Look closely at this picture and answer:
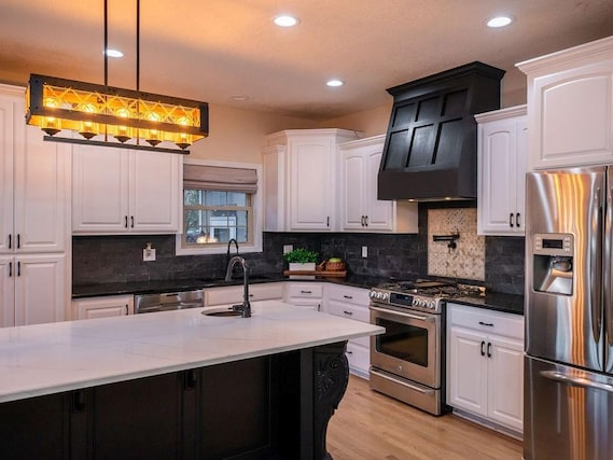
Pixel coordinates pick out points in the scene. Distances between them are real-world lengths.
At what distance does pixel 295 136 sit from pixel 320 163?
38cm

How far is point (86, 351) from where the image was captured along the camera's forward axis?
2.01 metres

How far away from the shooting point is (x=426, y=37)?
10.2ft

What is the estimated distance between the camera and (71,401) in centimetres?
198

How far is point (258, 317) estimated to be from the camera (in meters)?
2.79

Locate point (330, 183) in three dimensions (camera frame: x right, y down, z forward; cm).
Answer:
(24, -48, 497)

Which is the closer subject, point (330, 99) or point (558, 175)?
point (558, 175)

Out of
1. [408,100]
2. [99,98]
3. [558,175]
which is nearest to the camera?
[99,98]

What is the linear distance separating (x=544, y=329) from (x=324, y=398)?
1.32m

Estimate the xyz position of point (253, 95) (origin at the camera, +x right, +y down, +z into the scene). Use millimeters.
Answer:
(-498, -1273, 4568)

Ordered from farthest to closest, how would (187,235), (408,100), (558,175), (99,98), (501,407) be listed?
1. (187,235)
2. (408,100)
3. (501,407)
4. (558,175)
5. (99,98)

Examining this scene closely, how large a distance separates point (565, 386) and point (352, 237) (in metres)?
2.93

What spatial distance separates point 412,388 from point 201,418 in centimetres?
197

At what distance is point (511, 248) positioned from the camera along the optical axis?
12.2 feet

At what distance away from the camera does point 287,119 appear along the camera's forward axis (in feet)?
18.1

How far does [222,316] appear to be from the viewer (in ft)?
9.29

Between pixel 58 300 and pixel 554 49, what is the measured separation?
4.01 meters

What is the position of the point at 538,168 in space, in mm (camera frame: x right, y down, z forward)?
(1371, -364, 2833)

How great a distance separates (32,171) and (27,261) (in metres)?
0.66

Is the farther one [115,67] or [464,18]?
[115,67]

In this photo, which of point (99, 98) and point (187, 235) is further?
point (187, 235)

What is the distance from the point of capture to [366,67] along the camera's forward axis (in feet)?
12.2

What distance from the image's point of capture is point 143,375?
5.87ft
